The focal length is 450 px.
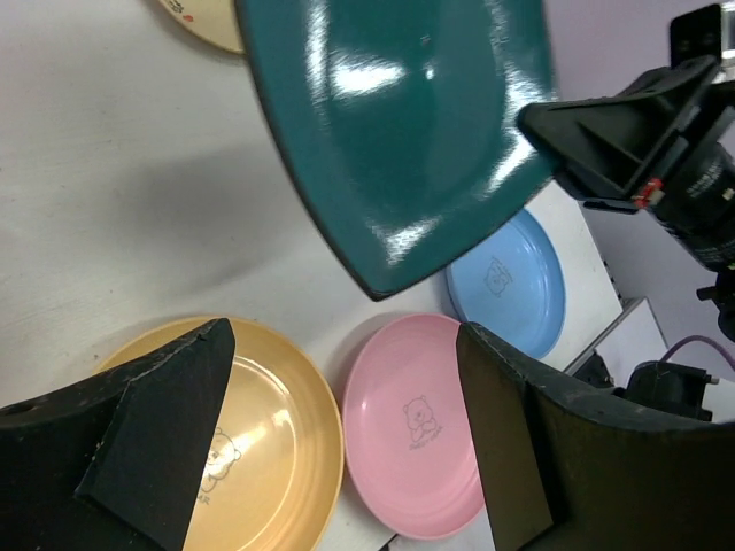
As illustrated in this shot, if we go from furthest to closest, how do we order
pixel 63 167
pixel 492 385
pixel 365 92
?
1. pixel 63 167
2. pixel 365 92
3. pixel 492 385

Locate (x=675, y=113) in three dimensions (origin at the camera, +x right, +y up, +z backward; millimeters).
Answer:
(190, 100, -268)

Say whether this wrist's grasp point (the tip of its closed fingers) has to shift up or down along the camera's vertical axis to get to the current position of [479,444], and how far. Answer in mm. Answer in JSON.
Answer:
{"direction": "down", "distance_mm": 28}

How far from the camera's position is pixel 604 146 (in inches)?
10.80

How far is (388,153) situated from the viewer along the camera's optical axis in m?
0.226

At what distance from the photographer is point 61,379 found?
28.7 cm

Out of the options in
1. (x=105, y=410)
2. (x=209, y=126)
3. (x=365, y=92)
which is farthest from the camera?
(x=209, y=126)

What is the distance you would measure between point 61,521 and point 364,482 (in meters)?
0.333

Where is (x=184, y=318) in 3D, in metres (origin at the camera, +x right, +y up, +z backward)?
(-0.131, -0.029, -0.336)

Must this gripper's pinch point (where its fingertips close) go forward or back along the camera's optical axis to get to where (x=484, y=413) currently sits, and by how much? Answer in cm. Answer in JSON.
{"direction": "back", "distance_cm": 3.3}

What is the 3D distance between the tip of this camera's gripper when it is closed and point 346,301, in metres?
0.270

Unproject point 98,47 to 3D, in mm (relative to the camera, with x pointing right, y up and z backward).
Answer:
(-201, 179, -344)

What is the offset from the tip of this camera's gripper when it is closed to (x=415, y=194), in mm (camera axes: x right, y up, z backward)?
(35, 62, -88)

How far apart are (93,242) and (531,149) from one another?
0.299 m

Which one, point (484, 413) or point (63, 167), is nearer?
point (484, 413)

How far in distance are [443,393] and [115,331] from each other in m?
0.301

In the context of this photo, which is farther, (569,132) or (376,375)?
(376,375)

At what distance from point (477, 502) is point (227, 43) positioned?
1.578ft

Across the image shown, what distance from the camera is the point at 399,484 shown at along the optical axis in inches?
15.73

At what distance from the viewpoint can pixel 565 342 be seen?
23.47 inches

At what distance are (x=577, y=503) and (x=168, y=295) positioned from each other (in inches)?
12.60

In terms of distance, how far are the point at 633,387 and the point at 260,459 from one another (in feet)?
1.286

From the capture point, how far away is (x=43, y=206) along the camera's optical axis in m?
0.302

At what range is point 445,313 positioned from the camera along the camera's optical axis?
48.3cm

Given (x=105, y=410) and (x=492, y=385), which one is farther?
(x=492, y=385)

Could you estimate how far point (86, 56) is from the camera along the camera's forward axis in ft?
1.108

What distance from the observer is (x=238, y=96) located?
0.402 m
